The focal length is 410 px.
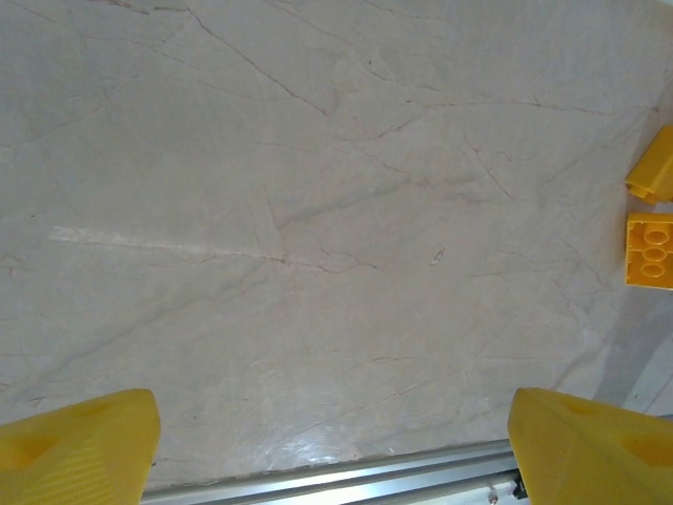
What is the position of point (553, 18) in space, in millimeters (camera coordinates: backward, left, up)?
(-185, -101, 106)

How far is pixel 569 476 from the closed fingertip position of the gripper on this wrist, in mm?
46

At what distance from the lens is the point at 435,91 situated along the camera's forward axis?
0.18 metres

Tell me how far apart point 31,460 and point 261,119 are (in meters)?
0.12

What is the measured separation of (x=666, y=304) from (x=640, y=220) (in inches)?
6.51

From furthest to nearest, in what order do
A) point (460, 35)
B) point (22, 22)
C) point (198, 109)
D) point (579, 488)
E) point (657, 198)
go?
1. point (657, 198)
2. point (460, 35)
3. point (198, 109)
4. point (22, 22)
5. point (579, 488)

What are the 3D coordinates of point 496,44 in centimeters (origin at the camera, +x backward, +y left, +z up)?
(-18.0, -7.3, 9.2)

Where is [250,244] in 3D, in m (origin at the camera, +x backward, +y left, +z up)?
(-0.179, 0.035, 0.004)

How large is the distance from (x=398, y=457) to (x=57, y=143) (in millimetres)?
298

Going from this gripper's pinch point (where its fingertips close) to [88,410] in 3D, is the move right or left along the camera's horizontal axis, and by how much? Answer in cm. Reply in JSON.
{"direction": "left", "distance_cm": 4.7}

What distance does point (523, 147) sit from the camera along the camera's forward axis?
214mm

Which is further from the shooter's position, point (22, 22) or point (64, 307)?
point (64, 307)

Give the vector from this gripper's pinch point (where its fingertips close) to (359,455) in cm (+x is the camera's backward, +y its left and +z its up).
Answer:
(-19.9, -2.0, -10.8)

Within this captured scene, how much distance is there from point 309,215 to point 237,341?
7.2cm

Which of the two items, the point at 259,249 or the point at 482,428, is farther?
the point at 482,428

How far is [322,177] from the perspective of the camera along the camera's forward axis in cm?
17.8

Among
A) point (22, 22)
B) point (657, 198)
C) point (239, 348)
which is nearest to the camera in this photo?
point (22, 22)

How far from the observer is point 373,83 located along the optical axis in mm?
167

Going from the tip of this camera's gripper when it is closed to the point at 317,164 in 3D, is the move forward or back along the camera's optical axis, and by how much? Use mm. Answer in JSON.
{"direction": "forward", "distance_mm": 81}

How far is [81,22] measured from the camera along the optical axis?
0.12 metres

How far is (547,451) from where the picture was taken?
0.257 ft

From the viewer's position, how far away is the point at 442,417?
0.31 metres

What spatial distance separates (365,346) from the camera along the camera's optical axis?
0.24m

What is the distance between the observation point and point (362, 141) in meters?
0.18

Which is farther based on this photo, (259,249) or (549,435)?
(259,249)

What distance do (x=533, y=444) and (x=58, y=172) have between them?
0.16m

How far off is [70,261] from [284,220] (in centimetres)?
8.4
